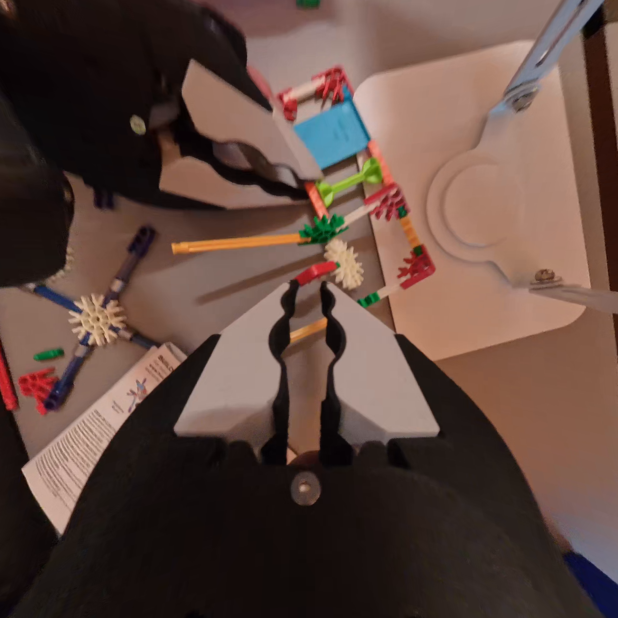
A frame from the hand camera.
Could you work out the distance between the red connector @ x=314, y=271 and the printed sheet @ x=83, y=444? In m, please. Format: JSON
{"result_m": 0.211}
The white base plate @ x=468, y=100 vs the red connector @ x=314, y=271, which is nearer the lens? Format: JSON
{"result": "red connector"}
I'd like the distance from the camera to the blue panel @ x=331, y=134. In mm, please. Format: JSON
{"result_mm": 190}
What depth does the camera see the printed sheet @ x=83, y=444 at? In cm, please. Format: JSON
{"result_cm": 19.1}
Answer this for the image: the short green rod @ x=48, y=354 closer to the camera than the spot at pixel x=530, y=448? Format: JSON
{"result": true}
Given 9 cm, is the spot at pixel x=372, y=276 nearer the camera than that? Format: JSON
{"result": false}
